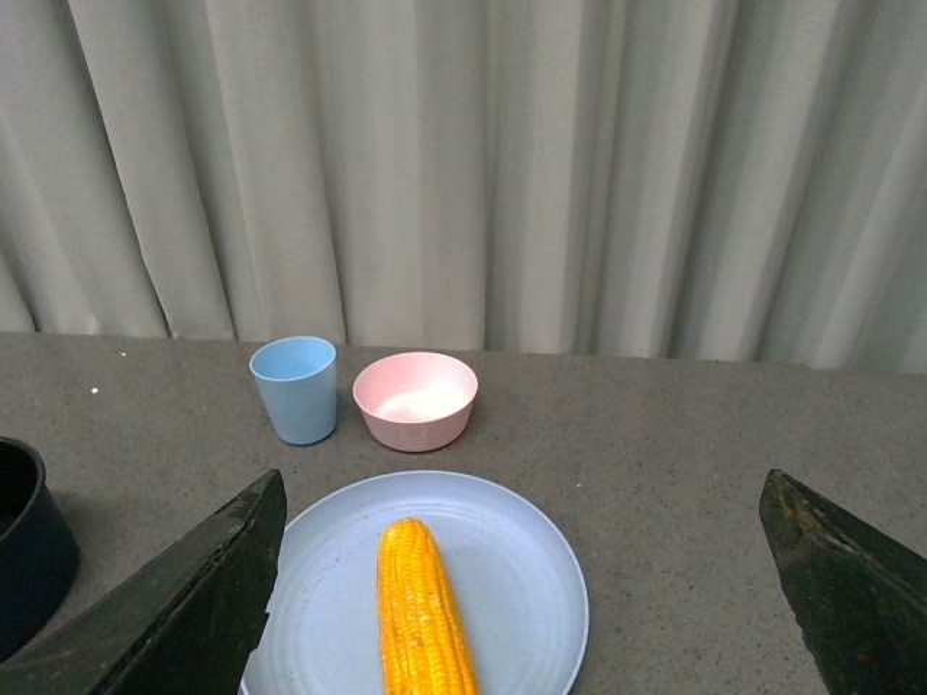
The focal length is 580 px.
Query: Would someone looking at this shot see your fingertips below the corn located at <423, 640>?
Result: no
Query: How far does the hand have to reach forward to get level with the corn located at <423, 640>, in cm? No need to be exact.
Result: ~12 cm
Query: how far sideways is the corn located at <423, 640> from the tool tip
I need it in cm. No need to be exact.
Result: left 3 cm
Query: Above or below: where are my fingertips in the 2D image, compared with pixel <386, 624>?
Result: above
